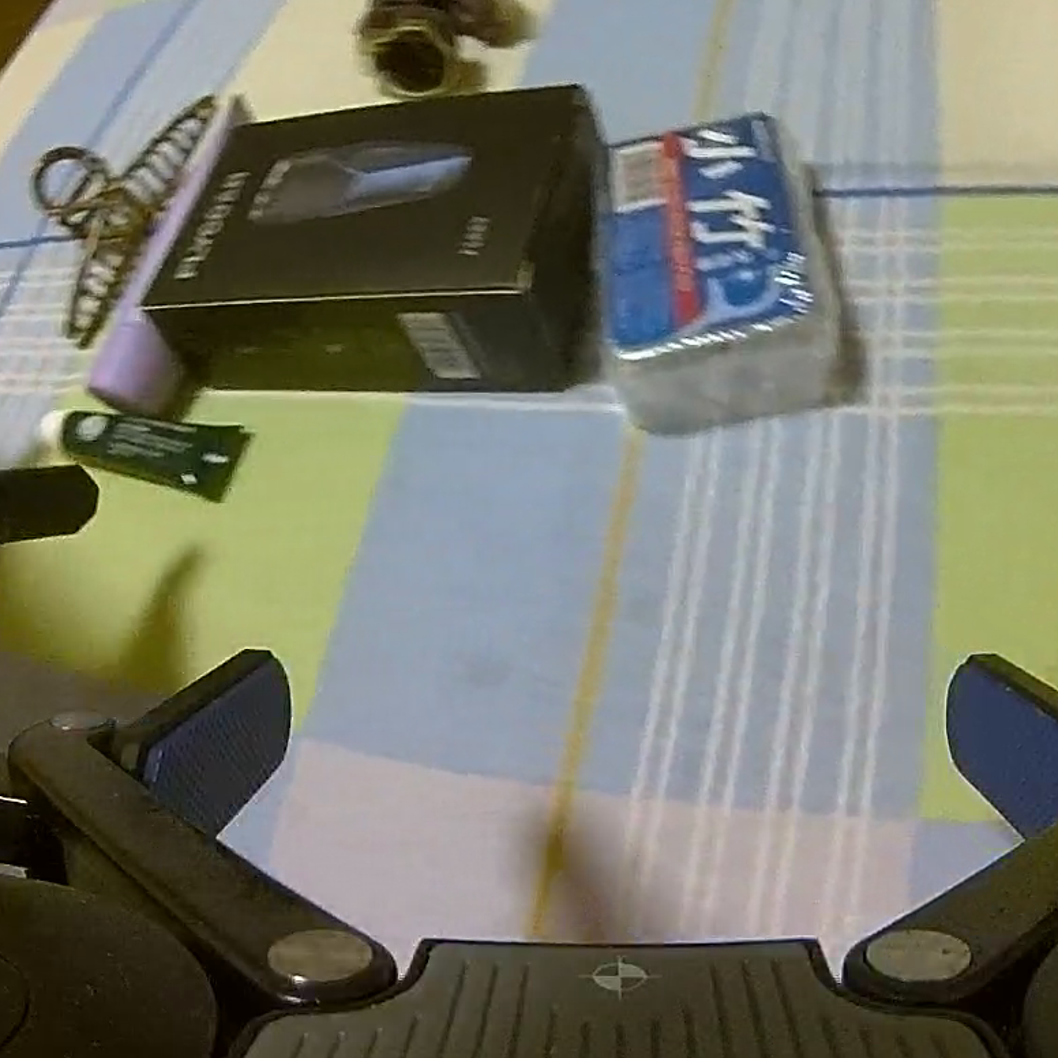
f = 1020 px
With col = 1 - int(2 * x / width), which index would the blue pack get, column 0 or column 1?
column 0

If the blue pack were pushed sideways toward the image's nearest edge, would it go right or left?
right

